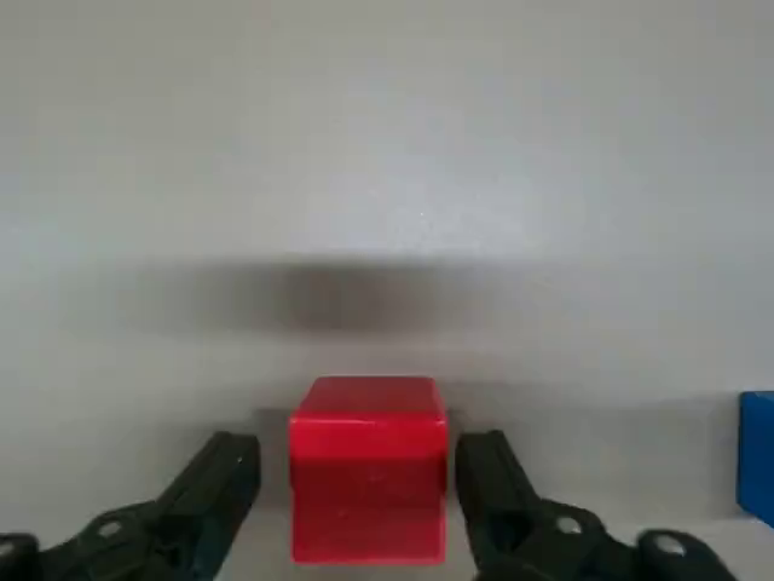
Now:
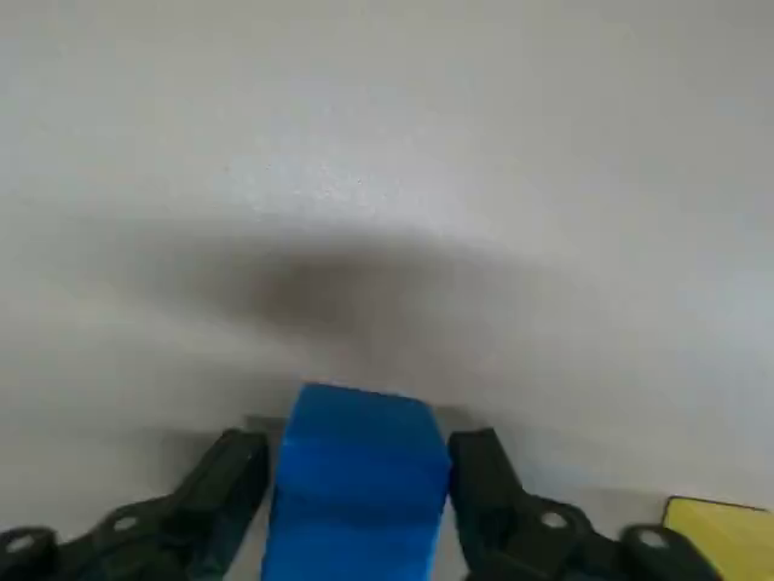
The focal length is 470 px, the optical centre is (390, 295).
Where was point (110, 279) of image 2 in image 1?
[563, 352]
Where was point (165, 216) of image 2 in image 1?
[597, 287]
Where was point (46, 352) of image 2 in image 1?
[523, 428]
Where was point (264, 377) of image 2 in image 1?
[705, 401]
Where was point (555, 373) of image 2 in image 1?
out of view
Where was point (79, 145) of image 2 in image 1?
[518, 249]
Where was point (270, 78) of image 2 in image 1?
[659, 148]
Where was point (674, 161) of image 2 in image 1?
out of view
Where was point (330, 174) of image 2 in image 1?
[726, 213]
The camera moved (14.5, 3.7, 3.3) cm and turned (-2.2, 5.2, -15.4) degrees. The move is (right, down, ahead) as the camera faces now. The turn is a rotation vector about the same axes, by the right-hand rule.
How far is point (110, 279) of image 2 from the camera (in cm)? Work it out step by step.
Match in image 1: (563, 352)
Lens distortion: small
Corrected for the turn = (563, 352) rotated by (2.2, -5.2, 15.4) degrees = (498, 370)
Parallax in x = 498 - 110 = 388 px
Pixels from centre = 498 - 390 = 108 px
Depth = (focal length * move right - pixels from centre * move ahead) / parallax = (470 * 14.5 - 108 * 3.3) / 388 = (6815 - 356.4) / 388 = 6458.6 / 388 = 16.6 cm
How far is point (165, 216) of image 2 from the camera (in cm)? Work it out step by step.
Match in image 1: (597, 287)
Lens distortion: small
Corrected for the turn = (597, 287) rotated by (2.2, -5.2, 15.4) degrees = (546, 318)
Parallax in x = 546 - 165 = 381 px
Pixels from centre = 546 - 390 = 156 px
Depth = (focal length * move right - pixels from centre * move ahead) / parallax = (470 * 14.5 - 156 * 3.3) / 381 = (6815 - 514.8) / 381 = 6300.2 / 381 = 16.5 cm
